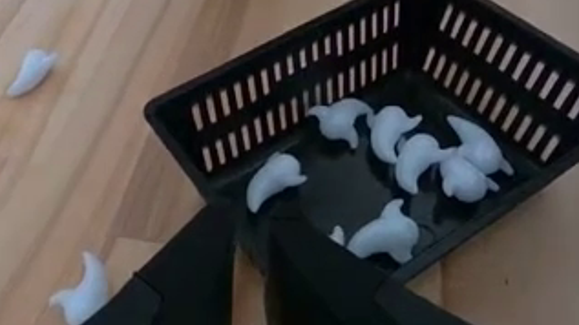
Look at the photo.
Operator: If you measured straight from pixel (515, 314) to pixel (419, 229) with a ruler, what would you get?
Robot: 1.8 in
Operator: Find the distance between pixel (567, 220) and the camera.
Robot: 10.4 in
Operator: How far away does pixel (494, 55) sit from the point where this was shot?
Robot: 10.8 in
